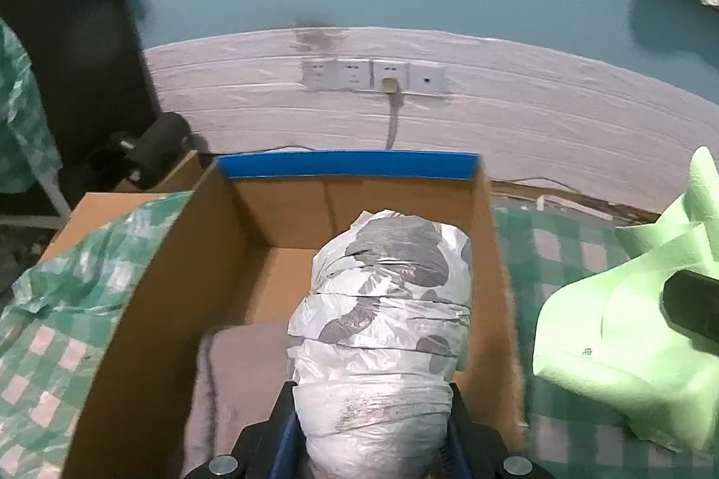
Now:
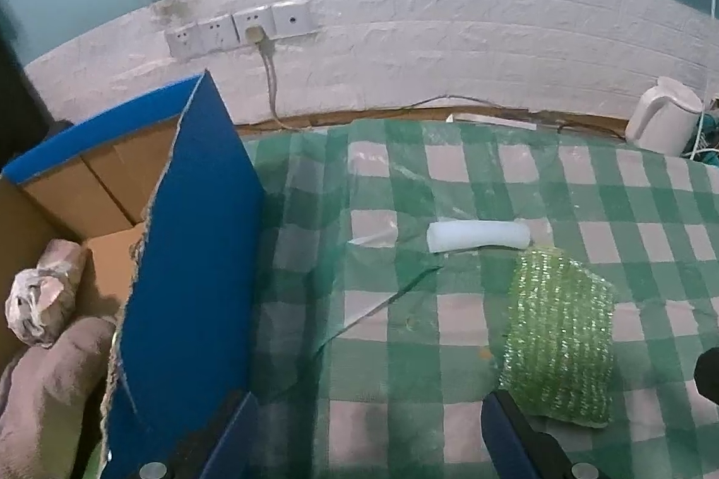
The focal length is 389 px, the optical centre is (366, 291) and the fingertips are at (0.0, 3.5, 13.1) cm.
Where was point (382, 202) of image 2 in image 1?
[559, 281]
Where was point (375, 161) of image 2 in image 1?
[551, 247]
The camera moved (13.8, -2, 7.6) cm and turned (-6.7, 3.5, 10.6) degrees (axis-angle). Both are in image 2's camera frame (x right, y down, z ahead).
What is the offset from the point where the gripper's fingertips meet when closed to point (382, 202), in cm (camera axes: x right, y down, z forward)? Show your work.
Match in image 1: (559, 281)
Lens distortion: too large to triangulate
Estimated depth ≈ 25.9 cm
Right of the camera = (x - centre x) · depth / focal length = (382 - 366) · 25.9 / 389 = 1.1 cm
Down from the camera = (y - centre y) · depth / focal length = (202 - 291) · 25.9 / 389 = -5.9 cm
Offset = (right, down, depth) - fingertips = (1.1, -5.9, 25.9) - (0.0, 3.5, 13.1) = (1.1, -9.4, 12.8) cm
Between the fingers? no
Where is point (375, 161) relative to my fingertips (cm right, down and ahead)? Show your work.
Match in image 1: (551, 247)
Lens distortion: too large to triangulate
Estimated depth ≈ 27.7 cm
Right of the camera ≈ 0.7 cm
Down from the camera ≈ -9.7 cm
Offset = (right, down, depth) - fingertips = (0.7, -9.7, 27.7) - (0.0, 3.5, 13.1) = (0.7, -13.2, 14.6) cm
Between the fingers? no
